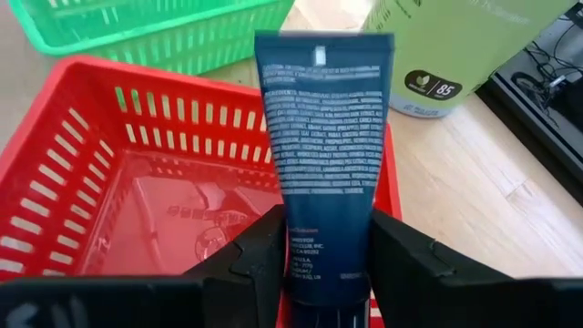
Are the fingers to the left of the red tray at 138,178?
(a) Yes
(b) No
Answer: (b) No
As the picture shows it, must the green tray at 187,36 be moved right or left so that it lines up with the unmoving gripper?
(a) right
(b) left
Answer: (a) right
In this photo, which way must the red tray at 138,178 travel vertically to reach the green tray at 187,36: up or down?
(a) up
(b) down
Answer: (a) up
